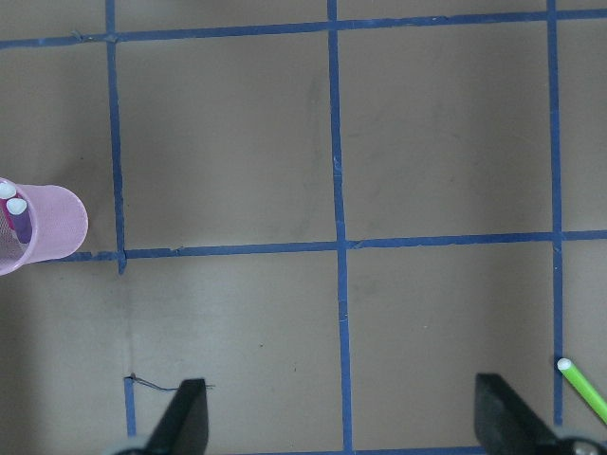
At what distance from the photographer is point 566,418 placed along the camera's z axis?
1.627 ft

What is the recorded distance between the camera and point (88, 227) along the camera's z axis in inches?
19.32

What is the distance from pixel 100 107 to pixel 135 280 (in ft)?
0.639

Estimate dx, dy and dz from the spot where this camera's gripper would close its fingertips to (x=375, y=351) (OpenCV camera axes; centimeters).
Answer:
(6.6, 8.1, 33.5)

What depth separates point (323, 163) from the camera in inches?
19.12

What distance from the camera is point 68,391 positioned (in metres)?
0.503

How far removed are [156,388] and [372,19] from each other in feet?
1.559

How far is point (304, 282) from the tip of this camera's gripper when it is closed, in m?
0.333

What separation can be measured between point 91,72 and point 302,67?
231mm

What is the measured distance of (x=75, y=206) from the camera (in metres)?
0.463

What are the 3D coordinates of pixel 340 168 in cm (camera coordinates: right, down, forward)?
(3.9, -6.5, 48.6)

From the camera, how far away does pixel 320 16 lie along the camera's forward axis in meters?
0.477

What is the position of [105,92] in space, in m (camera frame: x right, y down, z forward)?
(-0.220, -0.149, 0.485)

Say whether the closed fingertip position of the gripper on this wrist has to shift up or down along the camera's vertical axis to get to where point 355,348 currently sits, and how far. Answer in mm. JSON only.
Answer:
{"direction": "down", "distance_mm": 78}

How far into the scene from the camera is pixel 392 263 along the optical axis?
49.0 cm

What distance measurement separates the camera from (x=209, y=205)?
49.0 centimetres

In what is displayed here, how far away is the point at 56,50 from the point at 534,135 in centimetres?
53.2

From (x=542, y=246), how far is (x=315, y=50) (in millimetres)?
330

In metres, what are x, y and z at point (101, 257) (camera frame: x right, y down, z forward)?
(-0.228, 0.033, 0.494)

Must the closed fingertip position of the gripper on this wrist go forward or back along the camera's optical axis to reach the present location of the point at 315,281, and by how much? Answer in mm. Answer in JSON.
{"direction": "forward", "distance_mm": 332}

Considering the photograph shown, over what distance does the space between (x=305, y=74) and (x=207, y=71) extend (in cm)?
10.8

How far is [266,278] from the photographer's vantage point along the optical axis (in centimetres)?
49.3
